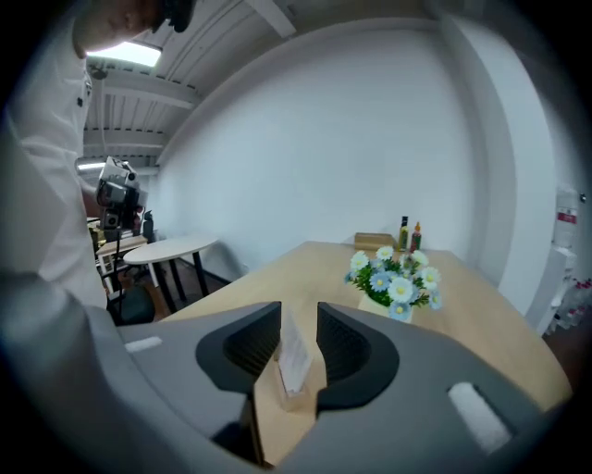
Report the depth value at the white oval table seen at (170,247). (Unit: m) 1.057
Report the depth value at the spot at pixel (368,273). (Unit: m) 0.262
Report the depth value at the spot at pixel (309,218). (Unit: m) 1.072
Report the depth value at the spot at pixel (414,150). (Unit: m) 0.628
